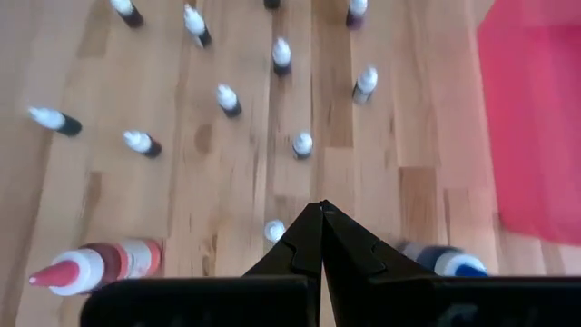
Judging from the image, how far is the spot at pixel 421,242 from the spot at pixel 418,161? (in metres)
Somewhere around 0.079 m.
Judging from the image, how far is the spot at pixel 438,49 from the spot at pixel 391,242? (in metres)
Somewhere around 0.216 m.
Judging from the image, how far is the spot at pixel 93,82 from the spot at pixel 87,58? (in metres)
Somewhere around 0.030 m.
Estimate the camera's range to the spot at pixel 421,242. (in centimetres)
Its depth is about 27.8 cm.
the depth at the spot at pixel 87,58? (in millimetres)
Somewhere near 320 mm.
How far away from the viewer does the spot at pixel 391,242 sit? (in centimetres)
27.8 cm, roughly.
